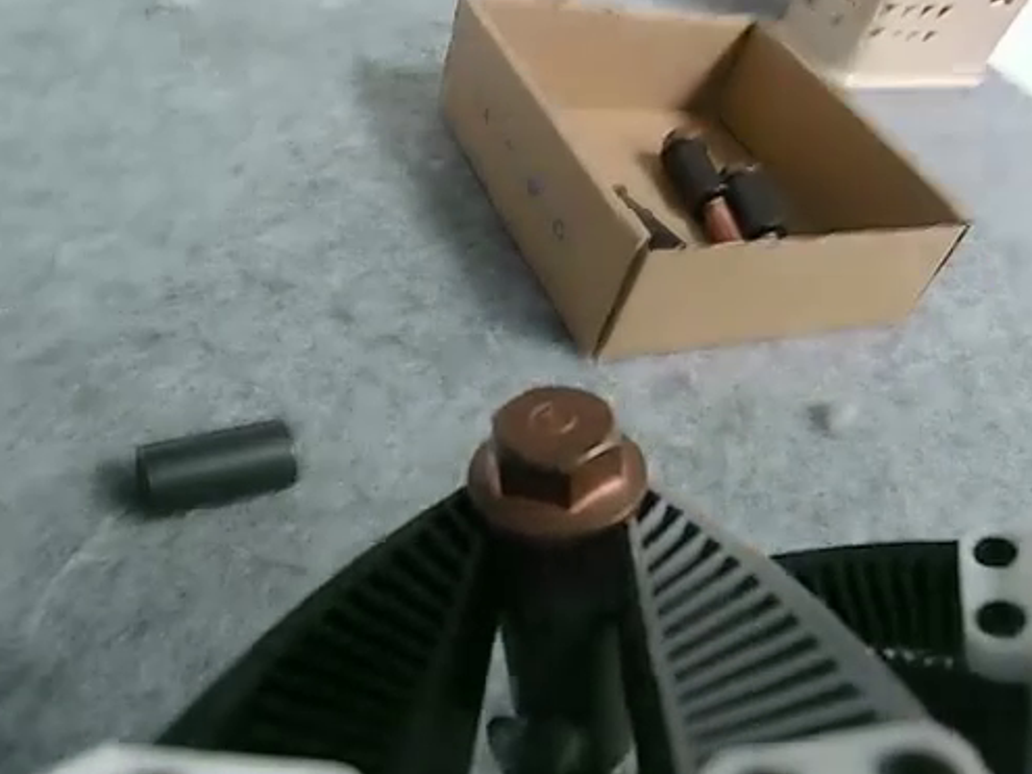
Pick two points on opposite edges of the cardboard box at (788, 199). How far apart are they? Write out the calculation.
Real size: about 18.6 cm
Endpoints: (472, 164), (963, 219)
Size in the image = sqrt((963 - 472)^2 + (219 - 164)^2) = 494 px
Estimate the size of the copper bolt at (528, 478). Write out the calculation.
Real size: about 2.0 cm
Endpoints: (476, 505), (619, 433)
Size in the image = sqrt((619 - 476)^2 + (505 - 433)^2) = 160 px
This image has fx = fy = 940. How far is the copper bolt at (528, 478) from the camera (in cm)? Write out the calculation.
Distance = focal length * real size / size in the image = 940 * 2.0 / 160 = 11.8 cm
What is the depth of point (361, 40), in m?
0.410
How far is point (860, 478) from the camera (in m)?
0.307
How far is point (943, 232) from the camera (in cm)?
33.4
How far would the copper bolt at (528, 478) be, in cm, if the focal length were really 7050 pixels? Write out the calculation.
Distance = focal length * real size / size in the image = 7050 * 2.0 / 160 = 88.1 cm
